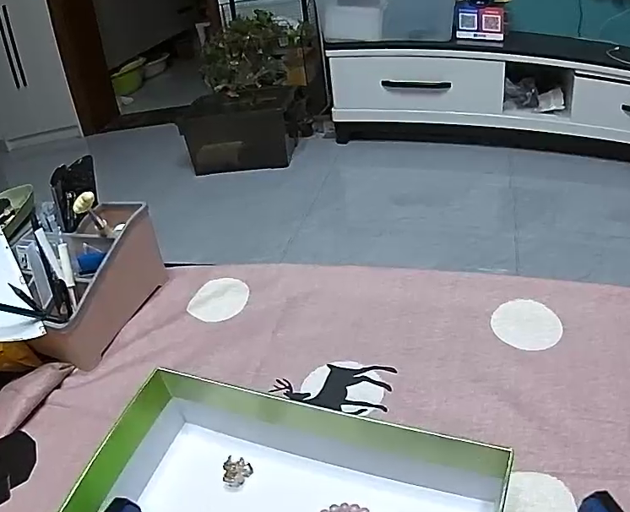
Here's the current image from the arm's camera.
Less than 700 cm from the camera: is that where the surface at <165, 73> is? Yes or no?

Yes.

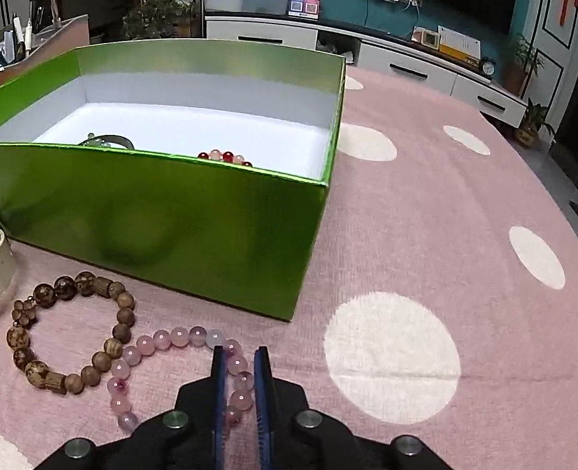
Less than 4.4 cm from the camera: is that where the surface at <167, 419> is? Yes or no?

No.

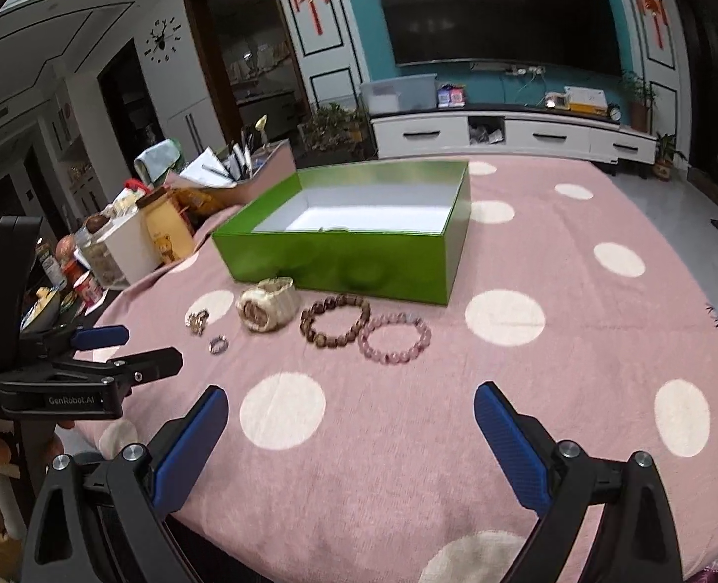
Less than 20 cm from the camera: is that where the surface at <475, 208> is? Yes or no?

No.

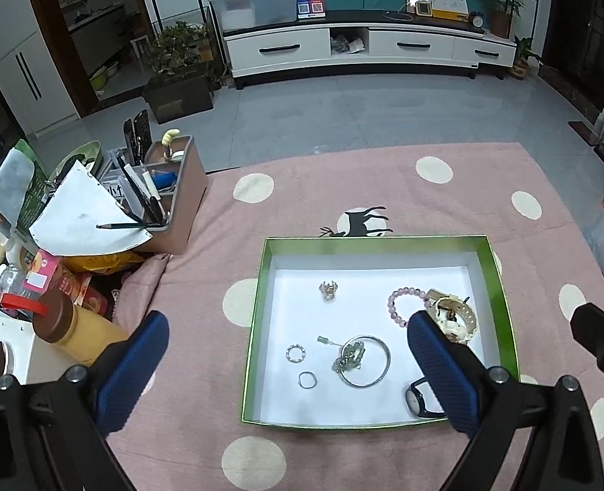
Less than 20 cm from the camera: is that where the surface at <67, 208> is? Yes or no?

No.

